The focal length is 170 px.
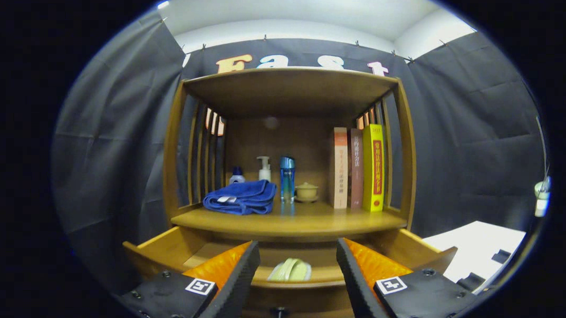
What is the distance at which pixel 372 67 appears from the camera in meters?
1.073

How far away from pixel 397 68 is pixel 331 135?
126.2 centimetres

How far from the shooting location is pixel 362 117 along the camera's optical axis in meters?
0.618

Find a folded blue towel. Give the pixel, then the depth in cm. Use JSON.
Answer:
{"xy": [241, 196], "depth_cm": 43.6}

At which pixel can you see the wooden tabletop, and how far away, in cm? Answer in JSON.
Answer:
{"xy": [293, 222], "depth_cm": 35.5}

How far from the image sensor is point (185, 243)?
0.322 m

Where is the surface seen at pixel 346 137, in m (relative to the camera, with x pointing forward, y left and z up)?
(0.505, -0.195, 0.078)

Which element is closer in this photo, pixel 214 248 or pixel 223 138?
pixel 214 248

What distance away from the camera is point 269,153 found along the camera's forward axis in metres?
0.688

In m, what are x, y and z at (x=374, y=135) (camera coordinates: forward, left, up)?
(0.439, -0.256, 0.081)

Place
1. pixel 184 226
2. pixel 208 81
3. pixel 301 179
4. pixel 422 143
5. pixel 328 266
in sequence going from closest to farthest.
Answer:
1. pixel 328 266
2. pixel 184 226
3. pixel 208 81
4. pixel 301 179
5. pixel 422 143

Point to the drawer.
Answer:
(293, 280)

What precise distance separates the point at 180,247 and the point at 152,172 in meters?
0.787

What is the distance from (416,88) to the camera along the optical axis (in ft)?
3.292

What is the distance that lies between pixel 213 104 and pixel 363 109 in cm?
51.9

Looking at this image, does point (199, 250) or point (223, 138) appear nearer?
point (199, 250)

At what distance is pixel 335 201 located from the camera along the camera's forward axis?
48.3 centimetres

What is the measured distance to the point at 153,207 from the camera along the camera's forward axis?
0.785m

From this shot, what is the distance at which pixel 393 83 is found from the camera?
0.339 m

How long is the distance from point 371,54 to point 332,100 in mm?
1206

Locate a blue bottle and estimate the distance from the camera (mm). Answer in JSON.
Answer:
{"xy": [287, 177], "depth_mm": 612}

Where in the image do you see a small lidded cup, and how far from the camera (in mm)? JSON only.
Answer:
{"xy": [306, 191], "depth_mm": 573}
